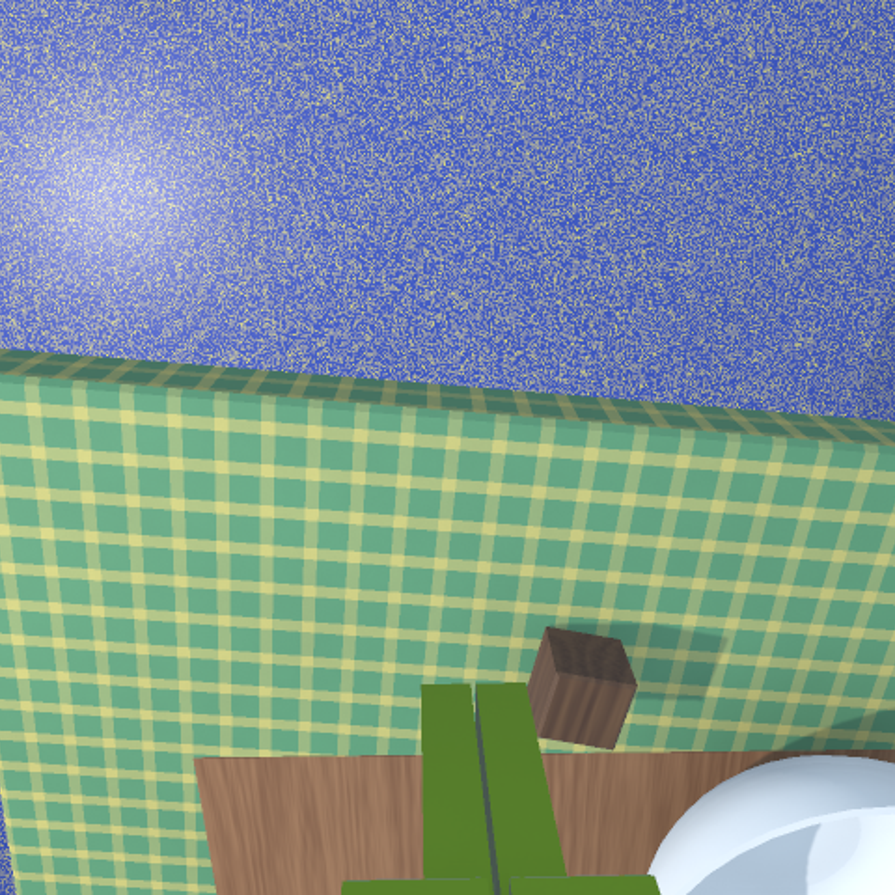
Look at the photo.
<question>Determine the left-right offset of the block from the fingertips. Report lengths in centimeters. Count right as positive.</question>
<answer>+4.0</answer>
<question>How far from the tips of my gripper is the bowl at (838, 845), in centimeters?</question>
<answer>22.2</answer>
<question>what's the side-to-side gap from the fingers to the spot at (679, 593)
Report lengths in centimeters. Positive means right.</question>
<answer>+7.6</answer>
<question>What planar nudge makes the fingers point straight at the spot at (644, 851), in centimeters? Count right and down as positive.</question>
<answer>[+7.6, +14.7]</answer>
